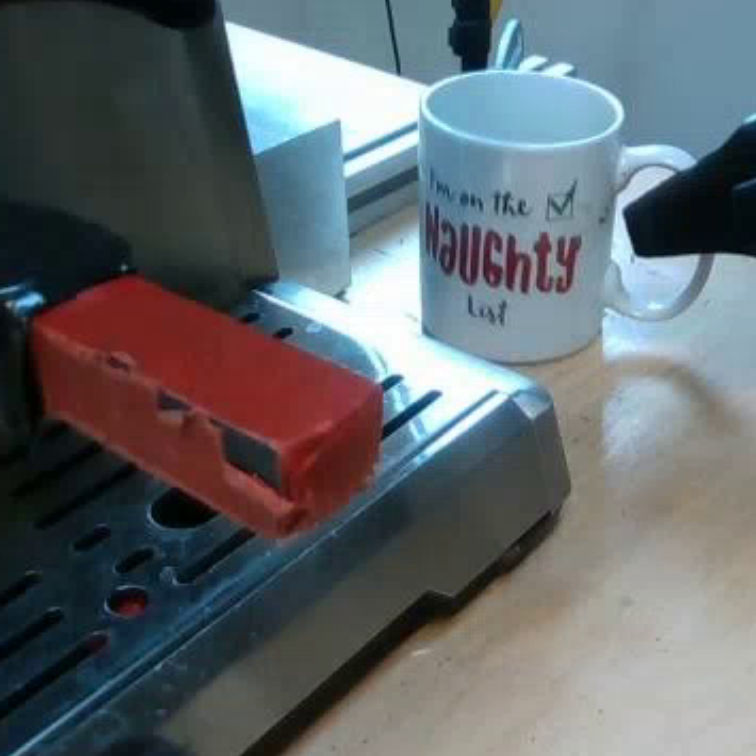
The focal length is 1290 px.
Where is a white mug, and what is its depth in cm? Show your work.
Position in the image: (516, 207)
Opposite edges: (566, 77), (566, 354)
Size in pixels = 354 − 77 = 277 px
True size ≈ 11.5 cm
Depth = focal length × true size / size in pixels = 1290 × 11.5 / 277 = 53.6 cm
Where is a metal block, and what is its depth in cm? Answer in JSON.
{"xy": [307, 196], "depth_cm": 53.6}
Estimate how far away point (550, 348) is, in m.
0.535
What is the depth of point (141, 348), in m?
0.171
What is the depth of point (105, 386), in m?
0.170
